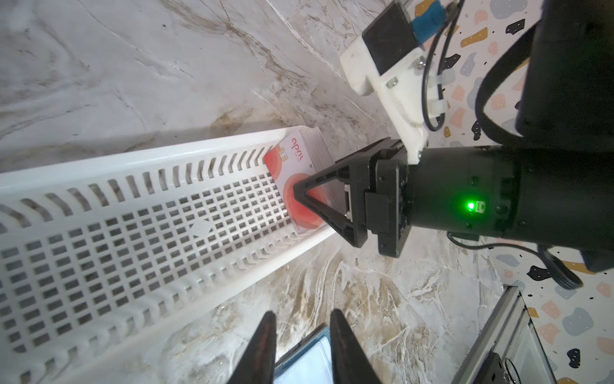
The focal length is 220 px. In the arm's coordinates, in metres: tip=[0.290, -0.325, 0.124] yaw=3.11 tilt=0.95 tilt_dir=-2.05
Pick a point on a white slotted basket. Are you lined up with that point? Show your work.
White slotted basket: pixel (137, 236)
Where the gripper would land if lowered vertically: (233, 308)
Offset right in the picture ≈ -0.077 m
Offset up in the picture ≈ 0.050 m
Picture right, in the arm's axes = (cos(yaw), sin(yaw)) = (cos(3.11), sin(3.11)) = (-1.000, 0.032)
Picture up, in the arm's axes = (-sin(yaw), cos(yaw)) = (-0.032, -1.000)
Move = offset right × picture right + offset up × picture up = -0.077 × (-1.000, 0.032) + 0.050 × (-0.032, -1.000) = (0.075, -0.052) m
New position = tip + move = (0.290, -0.325) + (0.075, -0.052) = (0.365, -0.377) m
Distance to move = √(0.075² + (-0.052)²) = 0.091 m
Lined up (within 0.02 m)? 0.091 ≥ 0.02, so no
